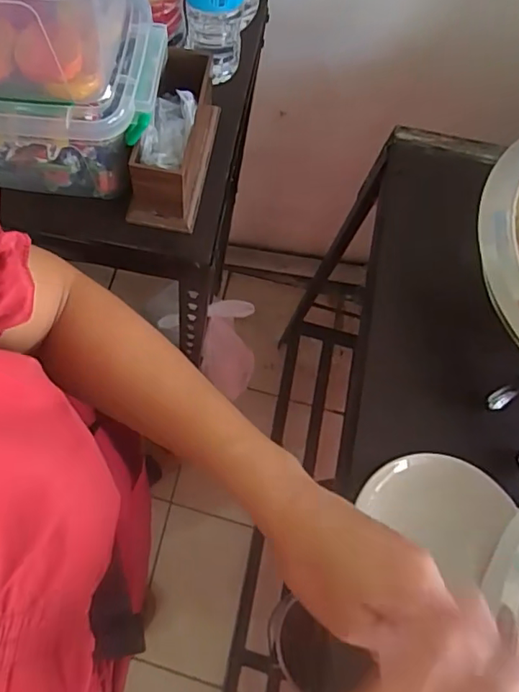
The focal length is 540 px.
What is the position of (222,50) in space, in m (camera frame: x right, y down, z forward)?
(-0.037, -0.295, 0.493)

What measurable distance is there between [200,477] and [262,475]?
983mm

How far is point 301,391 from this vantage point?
4.534 feet

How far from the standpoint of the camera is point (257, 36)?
22.48 inches

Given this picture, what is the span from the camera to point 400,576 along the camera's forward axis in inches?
12.69

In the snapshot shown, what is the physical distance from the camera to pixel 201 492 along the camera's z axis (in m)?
1.290

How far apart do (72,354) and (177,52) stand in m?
0.292

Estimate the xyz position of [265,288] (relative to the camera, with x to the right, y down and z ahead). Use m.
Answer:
(0.006, -0.170, 1.470)

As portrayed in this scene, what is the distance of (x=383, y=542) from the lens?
13.33 inches

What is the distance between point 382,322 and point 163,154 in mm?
364

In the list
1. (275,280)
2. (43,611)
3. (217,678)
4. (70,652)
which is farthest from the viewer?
(275,280)

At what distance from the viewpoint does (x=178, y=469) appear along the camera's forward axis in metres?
1.285

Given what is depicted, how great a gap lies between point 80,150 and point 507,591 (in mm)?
448

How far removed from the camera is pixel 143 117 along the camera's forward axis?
0.385m

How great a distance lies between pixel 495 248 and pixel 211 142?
29.5cm

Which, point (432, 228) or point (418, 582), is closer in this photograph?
point (418, 582)

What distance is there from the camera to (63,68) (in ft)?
1.072

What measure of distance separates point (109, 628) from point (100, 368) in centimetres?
15.6

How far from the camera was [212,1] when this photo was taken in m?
0.424

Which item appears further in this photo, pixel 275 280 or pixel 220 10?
pixel 275 280

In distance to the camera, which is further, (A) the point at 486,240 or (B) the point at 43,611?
(A) the point at 486,240

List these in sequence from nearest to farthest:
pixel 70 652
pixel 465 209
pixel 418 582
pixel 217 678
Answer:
pixel 70 652
pixel 418 582
pixel 465 209
pixel 217 678

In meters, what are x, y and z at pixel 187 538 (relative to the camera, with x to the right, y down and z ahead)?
(-0.177, 0.416, 1.282)
